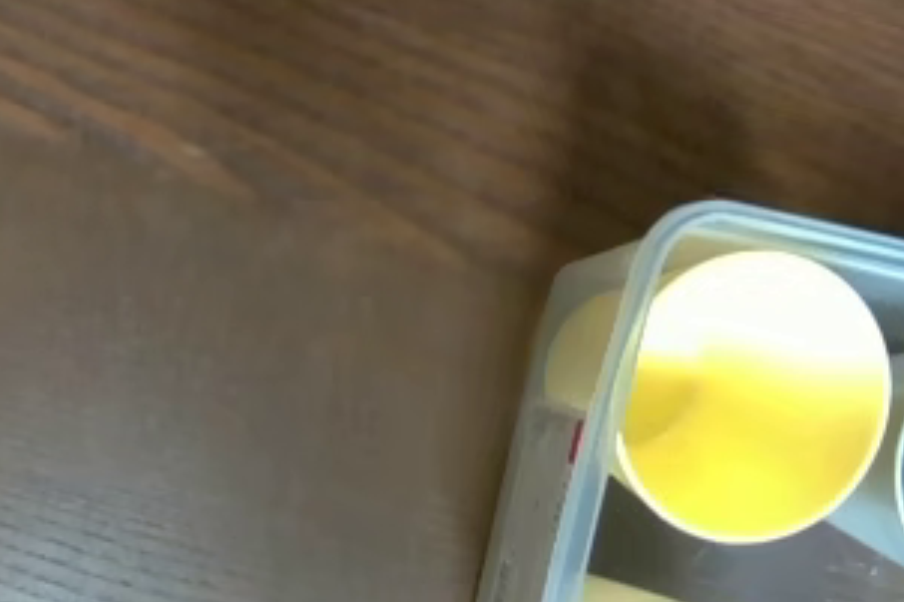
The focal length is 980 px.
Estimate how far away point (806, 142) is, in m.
0.344
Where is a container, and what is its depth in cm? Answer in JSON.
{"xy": [806, 585], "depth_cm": 35.2}
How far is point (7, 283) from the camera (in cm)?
31.1
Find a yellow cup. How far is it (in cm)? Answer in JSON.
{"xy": [761, 360], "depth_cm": 29.3}
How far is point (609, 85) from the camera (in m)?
0.333
